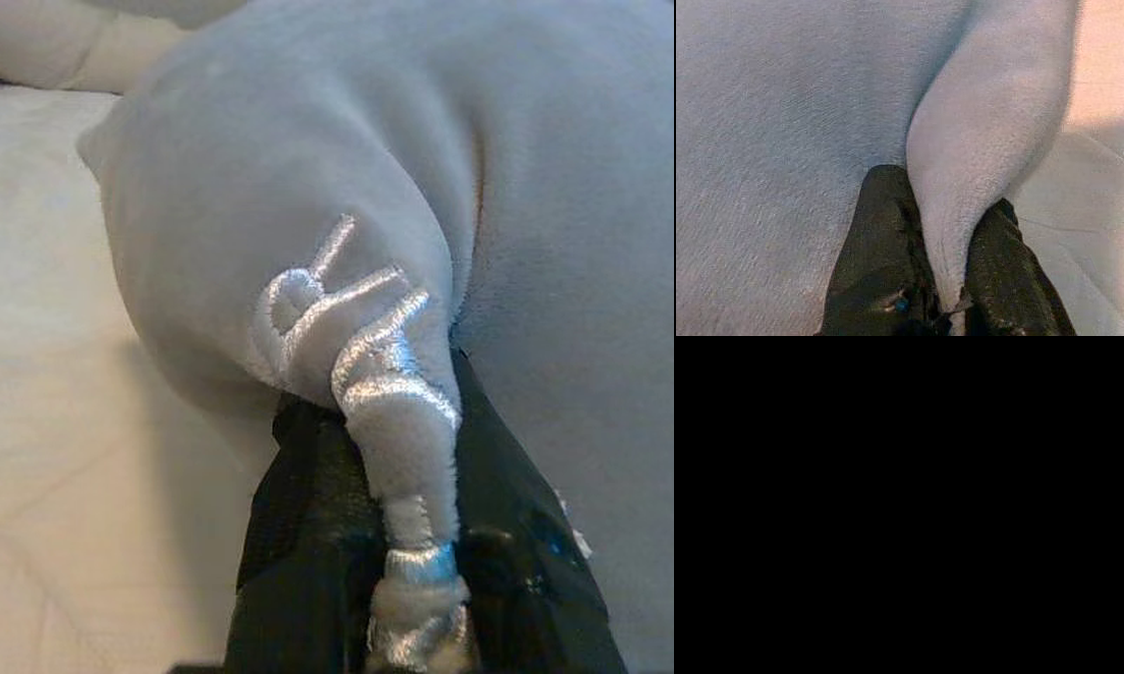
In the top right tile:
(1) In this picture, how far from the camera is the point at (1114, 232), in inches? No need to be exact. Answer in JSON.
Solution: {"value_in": 10}
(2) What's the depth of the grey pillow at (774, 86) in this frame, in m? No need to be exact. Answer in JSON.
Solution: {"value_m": 0.10}
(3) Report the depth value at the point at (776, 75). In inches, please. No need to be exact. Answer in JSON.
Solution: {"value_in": 4}
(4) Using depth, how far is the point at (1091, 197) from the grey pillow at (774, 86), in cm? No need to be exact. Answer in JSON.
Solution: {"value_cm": 25}
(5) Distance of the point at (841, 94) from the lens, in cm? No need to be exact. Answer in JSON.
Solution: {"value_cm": 10}
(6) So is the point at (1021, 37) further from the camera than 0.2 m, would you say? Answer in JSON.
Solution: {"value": false}
